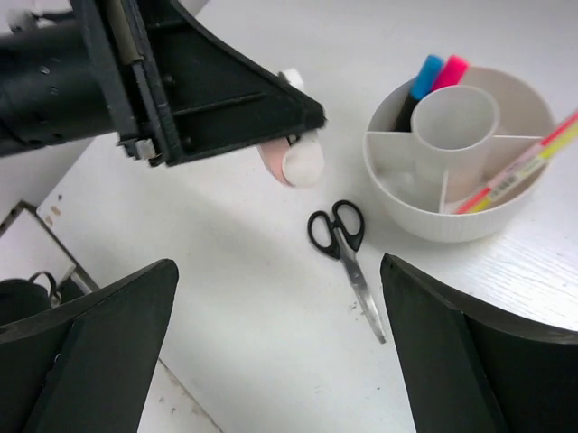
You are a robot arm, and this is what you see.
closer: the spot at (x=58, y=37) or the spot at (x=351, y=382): spot at (x=58, y=37)
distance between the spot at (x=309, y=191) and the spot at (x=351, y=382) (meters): 0.214
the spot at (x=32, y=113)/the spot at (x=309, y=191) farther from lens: spot at (x=309, y=191)
